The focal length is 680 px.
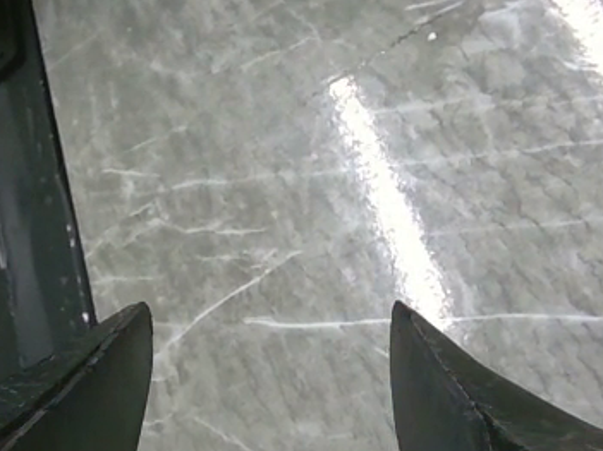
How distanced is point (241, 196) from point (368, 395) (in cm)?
13.1

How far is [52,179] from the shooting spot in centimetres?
46.2

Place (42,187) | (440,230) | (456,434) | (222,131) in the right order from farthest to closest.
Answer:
(42,187) → (222,131) → (440,230) → (456,434)

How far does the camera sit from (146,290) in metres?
0.401

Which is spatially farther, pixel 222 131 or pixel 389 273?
pixel 222 131

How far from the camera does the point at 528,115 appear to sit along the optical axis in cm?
30.4

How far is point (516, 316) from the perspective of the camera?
0.290 meters

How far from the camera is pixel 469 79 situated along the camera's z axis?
322 mm

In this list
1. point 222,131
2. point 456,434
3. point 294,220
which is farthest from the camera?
point 222,131

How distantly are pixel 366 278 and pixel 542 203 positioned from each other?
0.289ft

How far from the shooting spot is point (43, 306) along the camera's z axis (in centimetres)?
44.1

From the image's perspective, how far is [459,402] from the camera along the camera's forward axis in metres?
0.091

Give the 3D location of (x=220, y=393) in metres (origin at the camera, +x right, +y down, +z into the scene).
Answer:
(-0.043, 0.090, 0.360)

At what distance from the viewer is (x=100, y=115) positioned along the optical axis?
0.452 m

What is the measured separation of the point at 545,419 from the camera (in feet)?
0.279

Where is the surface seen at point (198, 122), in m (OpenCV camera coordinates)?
(-0.062, -0.061, 0.405)

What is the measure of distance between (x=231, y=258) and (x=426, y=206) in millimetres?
115

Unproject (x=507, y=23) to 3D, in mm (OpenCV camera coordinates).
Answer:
(96, -94, 317)

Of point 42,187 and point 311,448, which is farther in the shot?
point 42,187

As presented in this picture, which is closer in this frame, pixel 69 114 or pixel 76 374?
pixel 76 374

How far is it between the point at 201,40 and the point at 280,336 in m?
0.192

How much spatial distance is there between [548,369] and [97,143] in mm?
314

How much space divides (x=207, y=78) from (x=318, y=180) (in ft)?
0.354
